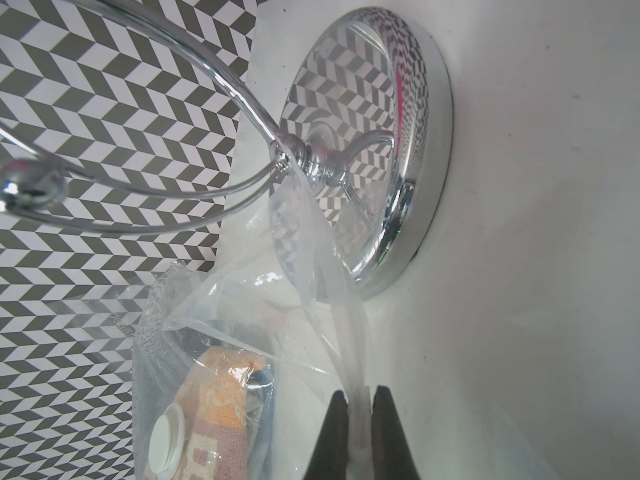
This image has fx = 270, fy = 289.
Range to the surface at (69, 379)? Approximately 493 mm.
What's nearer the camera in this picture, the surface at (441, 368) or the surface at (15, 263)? The surface at (441, 368).
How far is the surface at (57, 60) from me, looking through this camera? Approximately 309 mm.
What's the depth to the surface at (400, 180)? Approximately 116 mm.
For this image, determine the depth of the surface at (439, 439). Approximately 106 mm.
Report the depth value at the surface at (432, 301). Approximately 116 mm.
